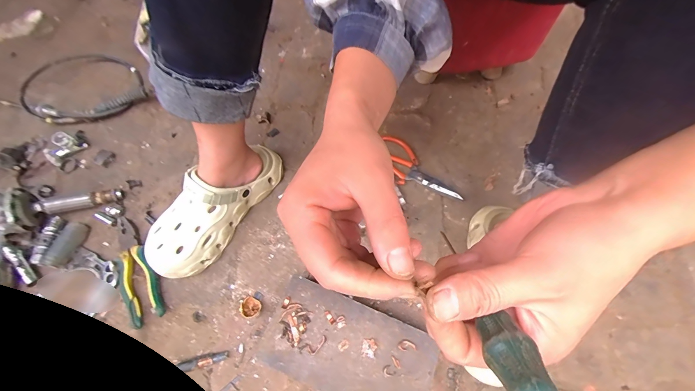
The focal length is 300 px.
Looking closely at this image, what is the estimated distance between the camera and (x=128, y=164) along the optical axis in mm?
543

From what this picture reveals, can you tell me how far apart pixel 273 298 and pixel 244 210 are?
153 millimetres

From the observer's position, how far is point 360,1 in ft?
0.852

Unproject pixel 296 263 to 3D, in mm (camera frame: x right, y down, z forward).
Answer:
(-84, 112, 487)

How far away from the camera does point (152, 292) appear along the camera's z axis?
442 millimetres

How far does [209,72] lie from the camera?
31.1 centimetres

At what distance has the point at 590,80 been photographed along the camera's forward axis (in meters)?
0.232

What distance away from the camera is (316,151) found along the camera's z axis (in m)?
0.182

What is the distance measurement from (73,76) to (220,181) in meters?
0.436

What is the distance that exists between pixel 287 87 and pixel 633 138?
587 mm

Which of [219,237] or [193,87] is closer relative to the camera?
[193,87]

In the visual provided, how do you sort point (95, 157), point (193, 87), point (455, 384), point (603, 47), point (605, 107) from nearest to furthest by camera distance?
point (603, 47), point (605, 107), point (193, 87), point (455, 384), point (95, 157)

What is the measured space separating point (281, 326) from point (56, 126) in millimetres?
566

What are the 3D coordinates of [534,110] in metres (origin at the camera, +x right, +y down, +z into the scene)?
(0.392, -0.177, 0.618)

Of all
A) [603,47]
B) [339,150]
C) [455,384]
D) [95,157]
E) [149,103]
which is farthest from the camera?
[149,103]

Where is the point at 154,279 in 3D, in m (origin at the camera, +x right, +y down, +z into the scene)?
(-0.294, 0.127, 0.450)

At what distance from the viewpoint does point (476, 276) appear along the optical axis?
14.5cm

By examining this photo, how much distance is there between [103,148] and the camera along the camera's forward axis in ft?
1.779

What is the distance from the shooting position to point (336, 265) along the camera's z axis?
150 millimetres

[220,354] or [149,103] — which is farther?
[149,103]

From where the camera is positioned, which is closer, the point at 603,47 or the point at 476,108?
the point at 603,47

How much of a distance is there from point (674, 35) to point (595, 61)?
0.043 meters

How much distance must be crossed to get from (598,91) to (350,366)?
0.383m
